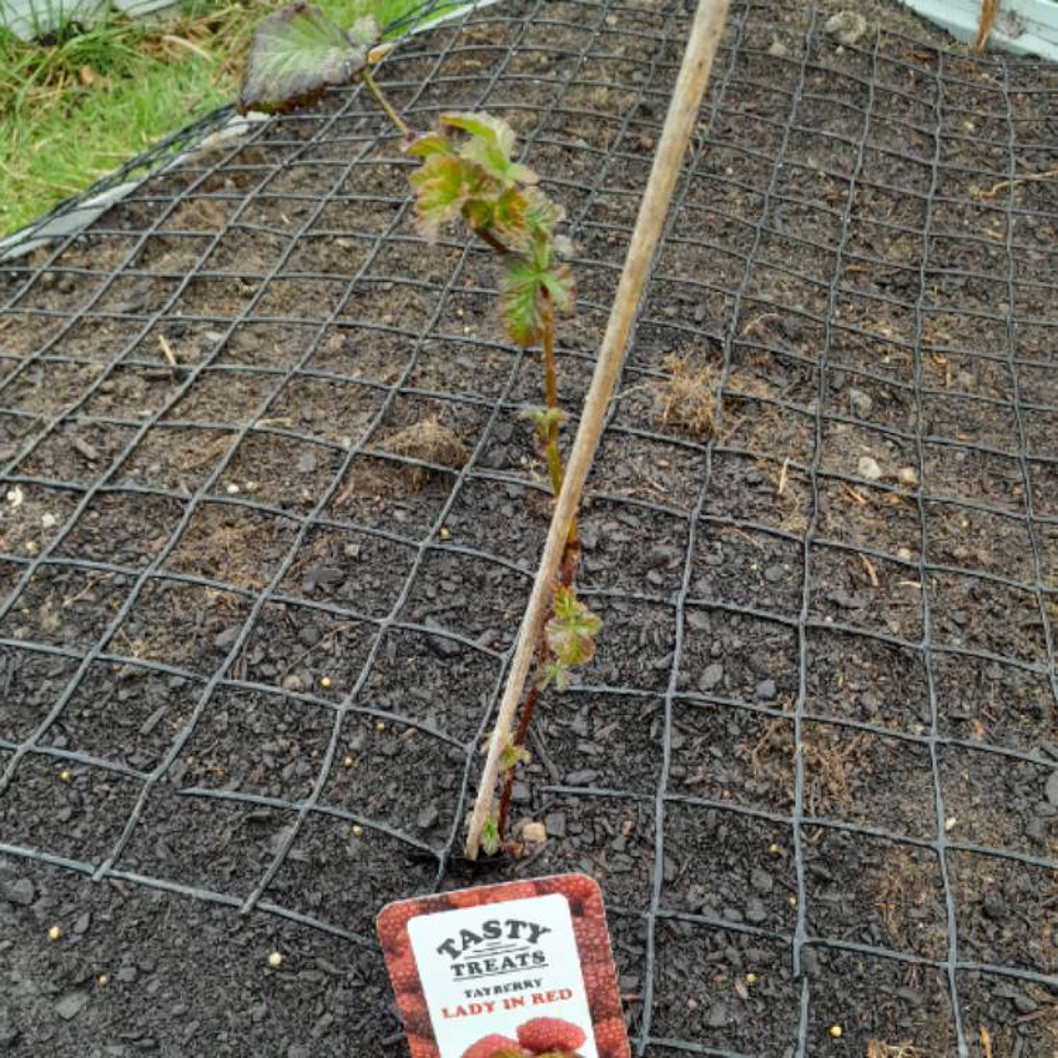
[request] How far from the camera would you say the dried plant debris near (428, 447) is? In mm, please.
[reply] 1089 mm
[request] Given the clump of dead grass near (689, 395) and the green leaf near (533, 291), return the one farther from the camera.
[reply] the clump of dead grass
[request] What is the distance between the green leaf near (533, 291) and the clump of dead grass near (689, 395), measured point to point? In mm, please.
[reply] 408 mm
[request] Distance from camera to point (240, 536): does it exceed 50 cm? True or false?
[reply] true
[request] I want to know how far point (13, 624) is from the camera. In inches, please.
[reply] 40.2 in
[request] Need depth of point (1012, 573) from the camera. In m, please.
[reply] 1.071 m
